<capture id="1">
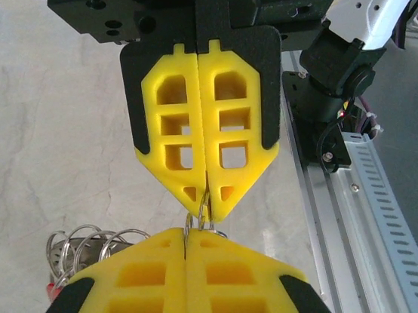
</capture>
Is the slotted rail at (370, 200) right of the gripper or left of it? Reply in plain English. To bring the tool in line with the slotted rail at (370, 200), nudge it right.
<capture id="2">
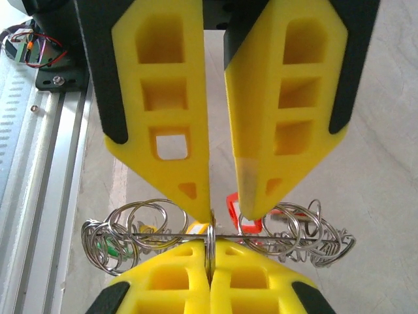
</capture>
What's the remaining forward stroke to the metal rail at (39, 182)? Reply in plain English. Along where the gripper points, the separation between its tips and the metal rail at (39, 182) is 0.192 metres.
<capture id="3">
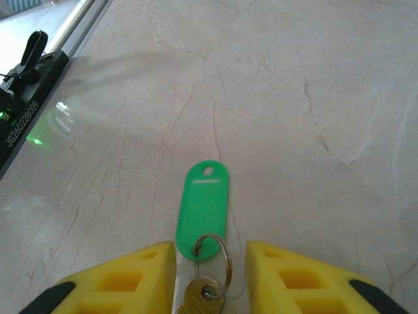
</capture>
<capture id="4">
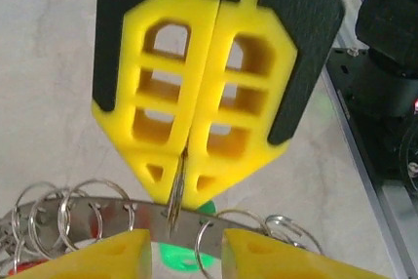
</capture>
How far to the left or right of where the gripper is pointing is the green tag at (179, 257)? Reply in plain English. The off-center distance of the green tag at (179, 257) from the gripper centerline is 0.002 metres to the left.
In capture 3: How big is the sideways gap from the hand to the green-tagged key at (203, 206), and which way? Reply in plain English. Relative to the jaws, the side-to-side position of the green-tagged key at (203, 206) is 0.003 metres to the left.
